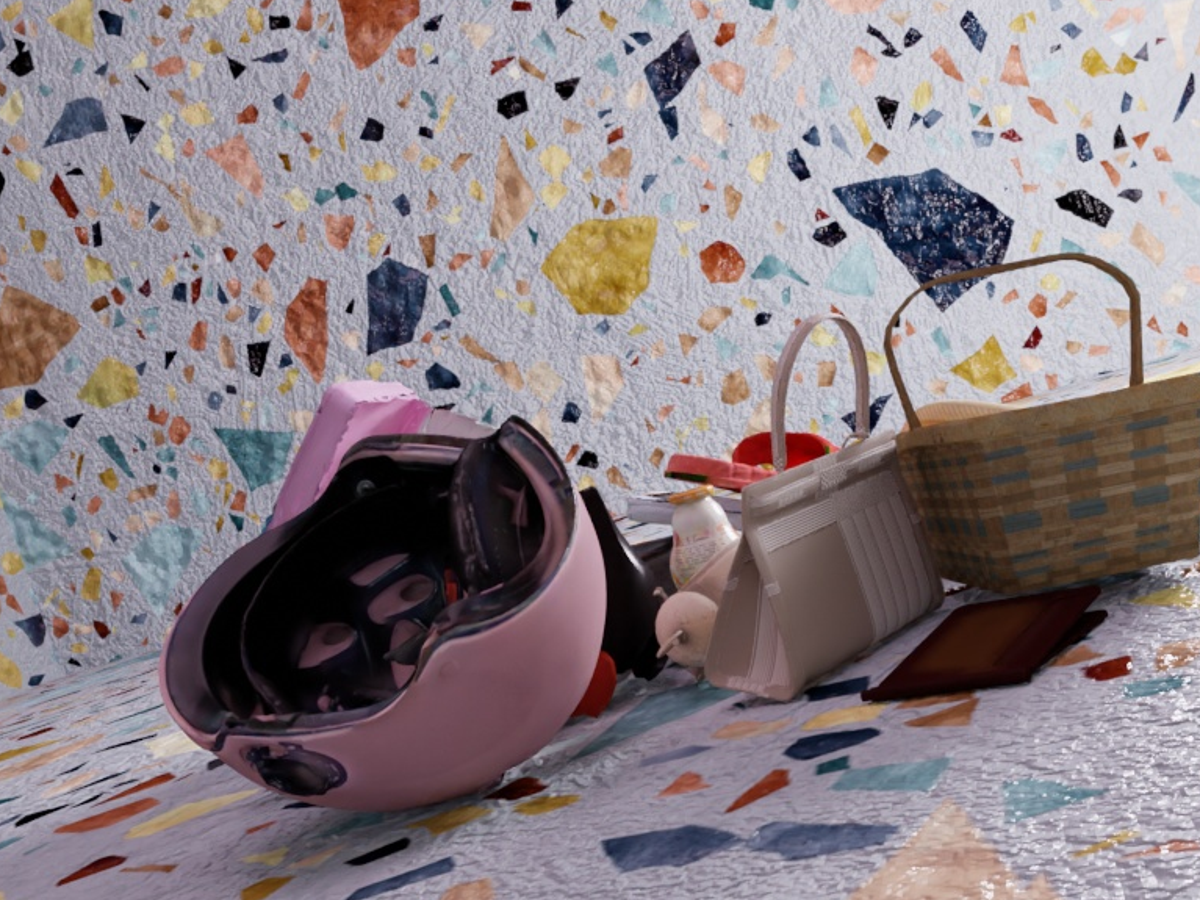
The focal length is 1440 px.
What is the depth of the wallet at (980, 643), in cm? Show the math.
Edges: (862, 696), (1098, 588)
Actual span ≈ 13.3 cm
Span in pixels = sqrt((1098 - 862)^2 + (696 - 588)^2) = 260 px
Distance = focal length * actual span / span in pixels = 1440 * 13.3 / 260 = 73.7 cm
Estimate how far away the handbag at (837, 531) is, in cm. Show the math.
Edges: (847, 318), (763, 698)
Actual span ≈ 22.5 cm
Span in pixels = sqrt((847 - 763)^2 + (698 - 318)^2) = 389 px
Distance = focal length * actual span / span in pixels = 1440 * 22.5 / 389 = 83.3 cm
